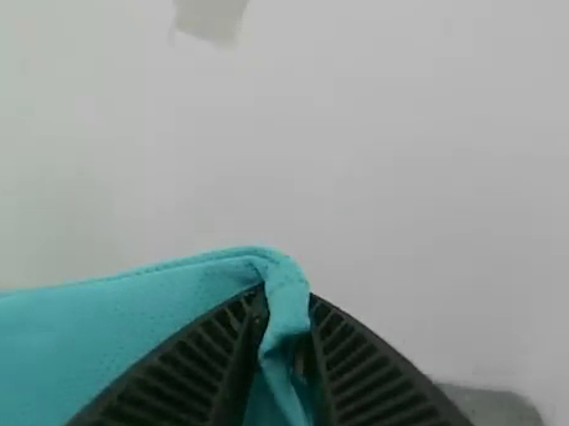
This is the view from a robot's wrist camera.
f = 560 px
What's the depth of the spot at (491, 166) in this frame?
approximately 55.4 cm
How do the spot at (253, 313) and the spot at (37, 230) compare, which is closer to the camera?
the spot at (253, 313)
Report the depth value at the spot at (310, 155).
approximately 55.5 cm
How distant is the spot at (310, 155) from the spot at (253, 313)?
approximately 44.3 cm
